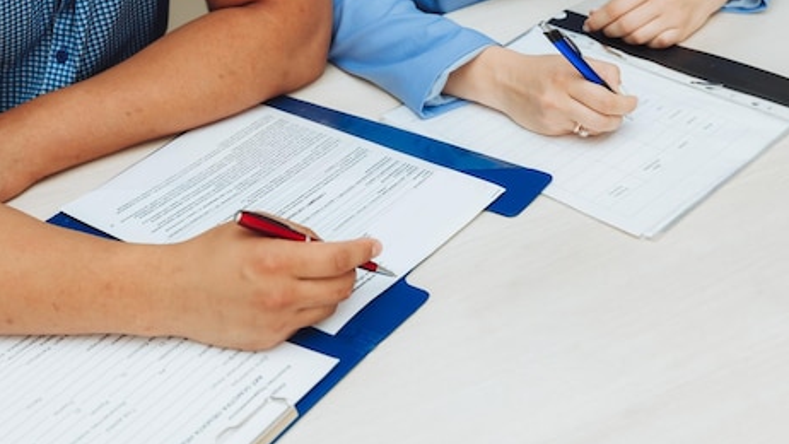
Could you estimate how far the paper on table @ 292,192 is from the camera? ~1.279 m
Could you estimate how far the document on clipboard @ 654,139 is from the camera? ~1.321 m
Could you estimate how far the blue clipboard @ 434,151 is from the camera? ~1.331 m
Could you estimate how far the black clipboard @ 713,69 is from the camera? ~1.411 m
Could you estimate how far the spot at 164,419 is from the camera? ~1.090 m
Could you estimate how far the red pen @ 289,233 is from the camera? ~1.141 m
